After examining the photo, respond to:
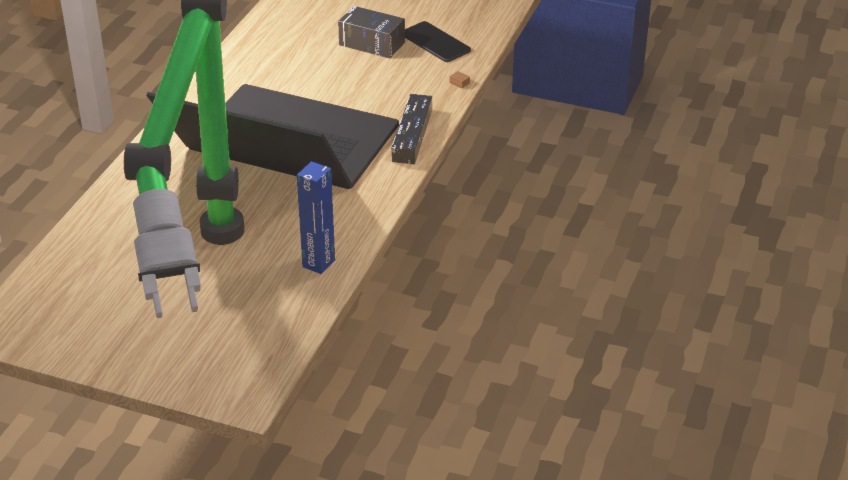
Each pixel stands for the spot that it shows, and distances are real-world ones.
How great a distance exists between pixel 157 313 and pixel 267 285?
0.341 meters

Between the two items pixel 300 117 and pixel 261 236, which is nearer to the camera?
pixel 261 236

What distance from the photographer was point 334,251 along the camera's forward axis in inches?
105.99

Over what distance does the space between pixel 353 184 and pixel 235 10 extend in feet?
6.834

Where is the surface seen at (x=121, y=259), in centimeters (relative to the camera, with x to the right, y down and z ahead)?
(-54.5, 3.5, 270.8)

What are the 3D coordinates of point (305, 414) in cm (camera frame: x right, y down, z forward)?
(-26.8, 39.5, 339.8)

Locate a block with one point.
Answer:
(459, 79)

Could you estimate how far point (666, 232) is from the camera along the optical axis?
3.917 metres

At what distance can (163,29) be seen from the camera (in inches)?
185.54

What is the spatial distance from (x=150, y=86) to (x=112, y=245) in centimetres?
179.6

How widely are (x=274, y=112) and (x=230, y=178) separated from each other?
41.9cm

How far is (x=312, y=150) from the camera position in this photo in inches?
108.06

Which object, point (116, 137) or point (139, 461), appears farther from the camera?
point (116, 137)

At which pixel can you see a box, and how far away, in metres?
[371, 32], 3.222 metres

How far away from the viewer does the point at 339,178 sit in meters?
2.838

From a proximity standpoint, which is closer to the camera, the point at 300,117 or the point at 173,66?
the point at 173,66

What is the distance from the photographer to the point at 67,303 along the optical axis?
2.614 meters

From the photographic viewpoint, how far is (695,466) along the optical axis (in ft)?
10.750

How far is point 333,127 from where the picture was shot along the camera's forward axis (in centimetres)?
301.6
